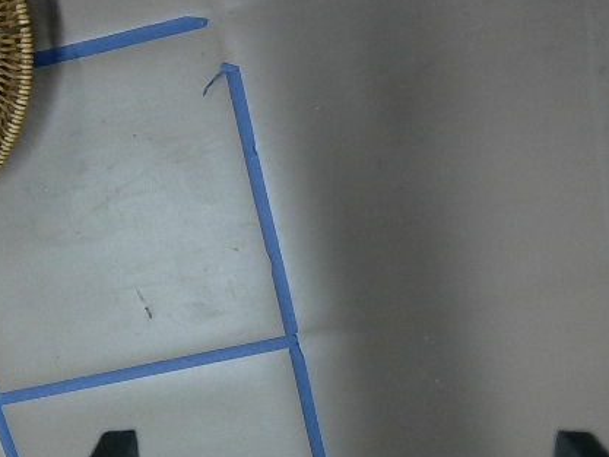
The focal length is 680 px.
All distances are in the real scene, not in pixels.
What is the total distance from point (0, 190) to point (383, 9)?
296mm

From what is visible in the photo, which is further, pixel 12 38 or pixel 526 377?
pixel 526 377

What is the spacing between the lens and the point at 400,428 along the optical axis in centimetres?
53.6

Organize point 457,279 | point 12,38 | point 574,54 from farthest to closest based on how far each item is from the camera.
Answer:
point 457,279
point 574,54
point 12,38

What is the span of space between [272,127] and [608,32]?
0.234m

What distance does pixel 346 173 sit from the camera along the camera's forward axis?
1.585 feet

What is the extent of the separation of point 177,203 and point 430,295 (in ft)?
0.647

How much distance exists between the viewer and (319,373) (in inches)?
20.58

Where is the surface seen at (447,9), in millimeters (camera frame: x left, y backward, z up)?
(-95, -455, 146)

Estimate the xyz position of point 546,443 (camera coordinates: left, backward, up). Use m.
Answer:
(-0.190, -0.541, -0.169)

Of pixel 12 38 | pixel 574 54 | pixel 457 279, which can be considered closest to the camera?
pixel 12 38

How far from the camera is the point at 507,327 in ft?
1.695

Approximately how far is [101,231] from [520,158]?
0.994 feet

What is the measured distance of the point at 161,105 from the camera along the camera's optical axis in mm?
469

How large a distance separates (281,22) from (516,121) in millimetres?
175

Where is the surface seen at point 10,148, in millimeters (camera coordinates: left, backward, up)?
(190, -436, 52)

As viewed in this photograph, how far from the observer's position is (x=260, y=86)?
46.7 centimetres

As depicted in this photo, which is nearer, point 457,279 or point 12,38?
point 12,38

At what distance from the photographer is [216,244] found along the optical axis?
49.5cm

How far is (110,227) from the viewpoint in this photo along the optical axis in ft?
1.609

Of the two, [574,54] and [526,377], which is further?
[526,377]

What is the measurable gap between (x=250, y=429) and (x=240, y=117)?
24.3 cm

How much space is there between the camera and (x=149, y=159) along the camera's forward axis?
0.478 meters
